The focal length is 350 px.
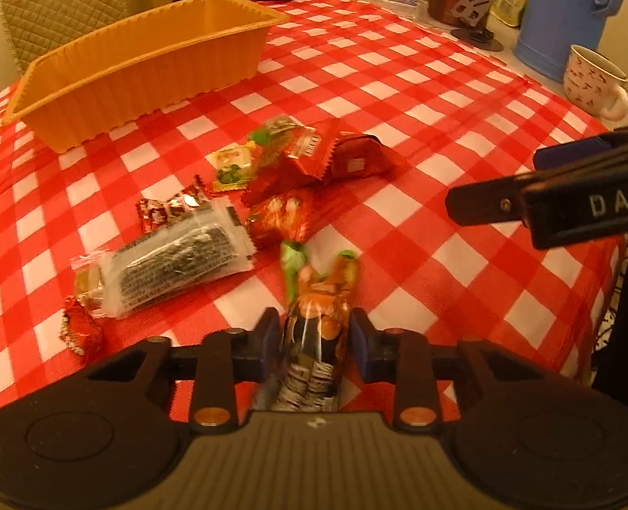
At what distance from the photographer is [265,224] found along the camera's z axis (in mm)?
189

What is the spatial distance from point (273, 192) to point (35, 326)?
177mm

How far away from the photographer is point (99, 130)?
0.867ft

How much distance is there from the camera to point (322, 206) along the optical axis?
0.715 ft

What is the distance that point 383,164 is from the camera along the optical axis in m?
0.231

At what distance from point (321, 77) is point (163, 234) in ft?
0.782

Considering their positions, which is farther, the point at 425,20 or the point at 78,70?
the point at 425,20

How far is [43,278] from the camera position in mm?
186

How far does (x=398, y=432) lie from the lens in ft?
0.193

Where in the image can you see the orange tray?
(146, 69)

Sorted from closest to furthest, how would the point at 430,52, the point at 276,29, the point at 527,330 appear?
the point at 527,330
the point at 430,52
the point at 276,29

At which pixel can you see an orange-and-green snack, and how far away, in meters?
(320, 305), 0.145 meters

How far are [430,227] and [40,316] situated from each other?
0.253 metres

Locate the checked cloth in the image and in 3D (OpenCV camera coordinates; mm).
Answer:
(419, 168), at (76, -62, 240)

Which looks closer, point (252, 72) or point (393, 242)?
point (393, 242)

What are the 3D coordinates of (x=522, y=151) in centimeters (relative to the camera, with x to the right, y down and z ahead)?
(18.2, -8.7, 25.8)

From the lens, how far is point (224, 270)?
0.592ft

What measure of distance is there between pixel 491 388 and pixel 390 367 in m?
0.035

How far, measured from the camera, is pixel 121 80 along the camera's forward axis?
23.2cm

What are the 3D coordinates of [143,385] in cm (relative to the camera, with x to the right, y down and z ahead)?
(-3.8, 3.0, 6.9)
